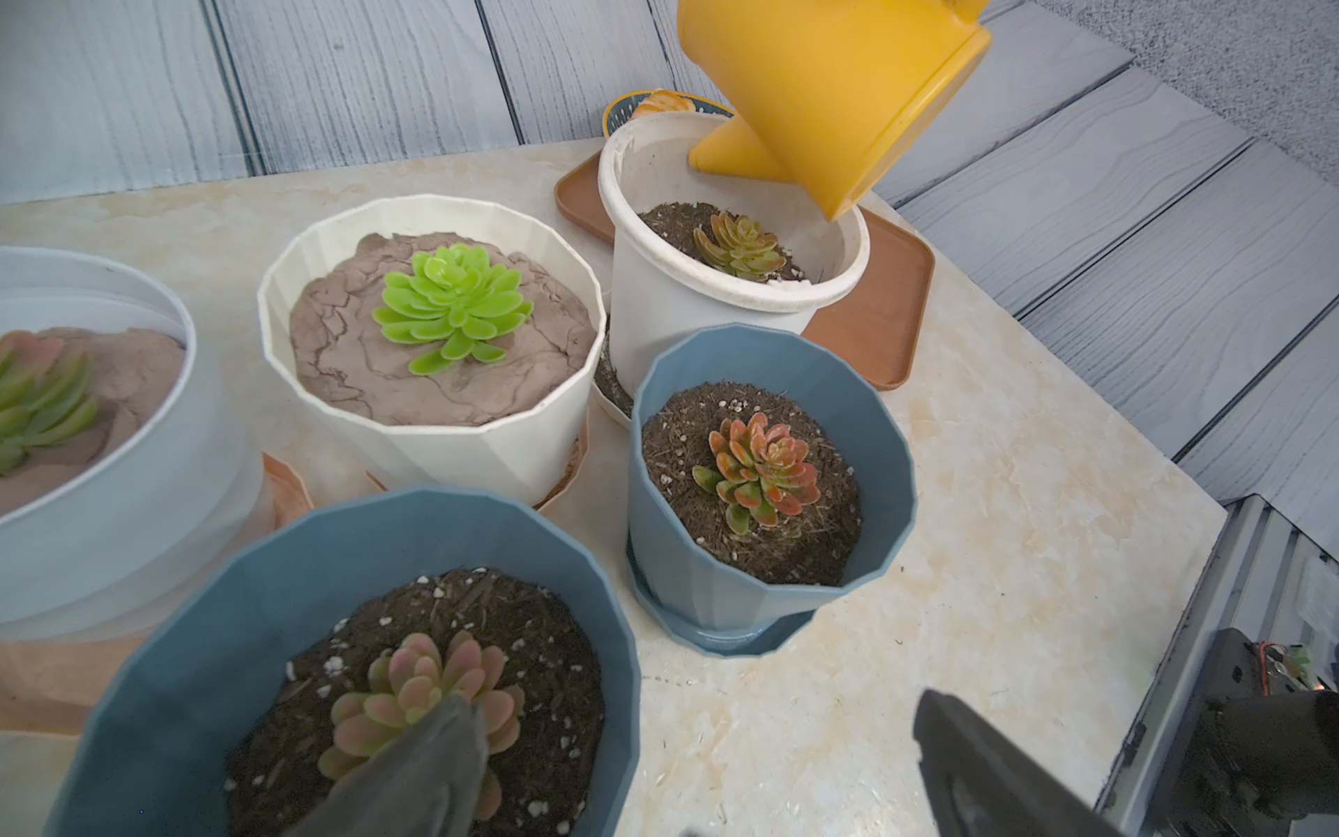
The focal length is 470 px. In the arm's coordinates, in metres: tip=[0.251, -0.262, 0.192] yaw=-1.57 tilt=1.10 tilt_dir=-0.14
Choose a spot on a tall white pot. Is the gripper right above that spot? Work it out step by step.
Tall white pot: pixel (681, 305)
Where the gripper would land: (631, 739)
Offset right in the picture ~ 0.015 m
Offset up in the picture ~ 0.191 m
Picture right, in the arm's axes = (cos(yaw), sin(yaw)) = (cos(-1.57), sin(-1.57)) = (0.001, -1.000)
Picture up, in the arm's axes = (-sin(yaw), cos(yaw)) = (1.000, 0.001)
Move = offset right * picture right + offset up * picture up = 0.015 * (0.001, -1.000) + 0.191 * (1.000, 0.001) = (0.191, -0.015) m
Goal = tip + move = (0.251, -0.262) + (0.191, -0.015) = (0.442, -0.277) m
Length of the move = sqrt(0.191**2 + (-0.015)**2) = 0.192 m
Lined up (within 0.02 m)? 0.192 >= 0.02, so no
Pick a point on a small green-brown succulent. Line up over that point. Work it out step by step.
Small green-brown succulent: pixel (740, 245)
Where the gripper would land: (631, 739)
Offset right in the picture ~ 0.054 m
Offset up in the picture ~ 0.255 m
Picture right, in the arm's axes = (cos(yaw), sin(yaw)) = (cos(-1.57), sin(-1.57)) = (0.001, -1.000)
Picture up, in the arm's axes = (-sin(yaw), cos(yaw)) = (1.000, 0.001)
Move = offset right * picture right + offset up * picture up = 0.054 * (0.001, -1.000) + 0.255 * (1.000, 0.001) = (0.255, -0.054) m
Goal = tip + move = (0.251, -0.262) + (0.255, -0.054) = (0.506, -0.316) m
Length of the move = sqrt(0.255**2 + (-0.054)**2) = 0.261 m
Lined up before the move (within 0.02 m)? 0.261 >= 0.02, so no
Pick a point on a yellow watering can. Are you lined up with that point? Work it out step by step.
Yellow watering can: pixel (835, 95)
Where the gripper would land: (631, 739)
Offset right in the picture ~ 0.056 m
Offset up in the picture ~ 0.211 m
Picture right, in the arm's axes = (cos(yaw), sin(yaw)) = (cos(-1.57), sin(-1.57)) = (0.001, -1.000)
Picture up, in the arm's axes = (-sin(yaw), cos(yaw)) = (1.000, 0.001)
Move = offset right * picture right + offset up * picture up = 0.056 * (0.001, -1.000) + 0.211 * (1.000, 0.001) = (0.211, -0.056) m
Goal = tip + move = (0.251, -0.262) + (0.211, -0.056) = (0.462, -0.318) m
Length of the move = sqrt(0.211**2 + (-0.056)**2) = 0.218 m
Lined up (within 0.02 m)? 0.218 >= 0.02, so no
